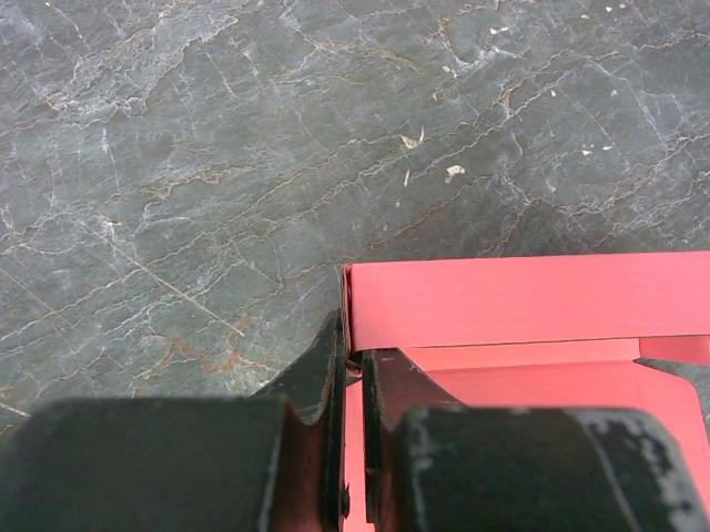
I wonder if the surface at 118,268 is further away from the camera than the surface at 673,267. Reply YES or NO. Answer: YES
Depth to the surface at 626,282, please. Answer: 4.3 inches
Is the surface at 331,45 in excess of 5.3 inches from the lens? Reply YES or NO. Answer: YES
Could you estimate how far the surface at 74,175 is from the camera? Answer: 7.8 inches
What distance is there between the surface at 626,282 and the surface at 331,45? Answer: 6.7 inches
